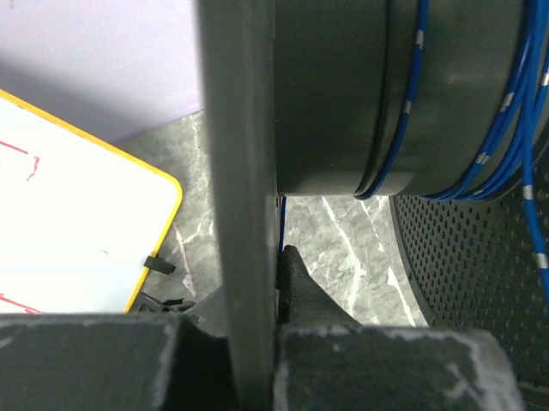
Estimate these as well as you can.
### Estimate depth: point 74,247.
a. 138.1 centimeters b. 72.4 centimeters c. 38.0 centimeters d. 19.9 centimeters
c. 38.0 centimeters

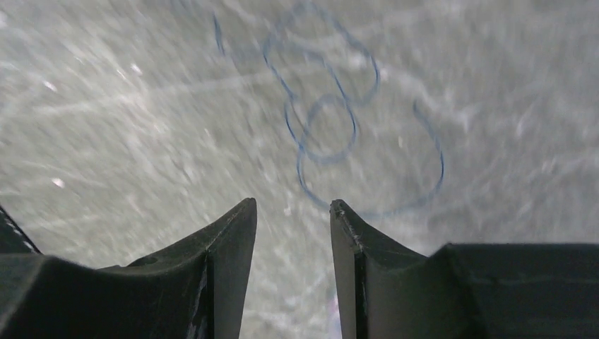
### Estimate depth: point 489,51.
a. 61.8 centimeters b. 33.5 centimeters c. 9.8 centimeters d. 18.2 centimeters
b. 33.5 centimeters

